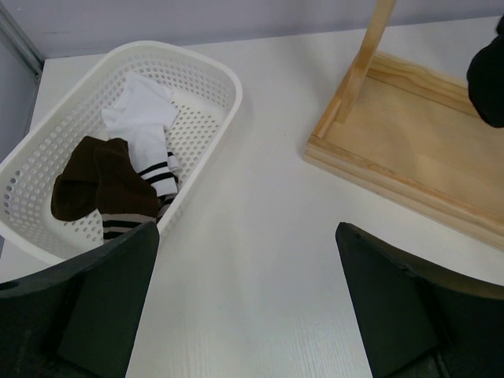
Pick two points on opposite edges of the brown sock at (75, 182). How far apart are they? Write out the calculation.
Actual size ≈ 12.5 cm
Edge pixels: (71, 221), (81, 139)
Size in the image = √((81 - 71)² + (221 - 139)²) = 83 px
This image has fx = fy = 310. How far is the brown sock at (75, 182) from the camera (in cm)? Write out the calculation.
Depth = focal length · actual size / size in the image = 310 · 12.5 / 83 = 46.7 cm
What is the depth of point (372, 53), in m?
0.398
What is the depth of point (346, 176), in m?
0.472
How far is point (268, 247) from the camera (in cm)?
43.3
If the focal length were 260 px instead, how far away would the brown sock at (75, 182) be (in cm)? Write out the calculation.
Depth = focal length · actual size / size in the image = 260 · 12.5 / 83 = 39.2 cm
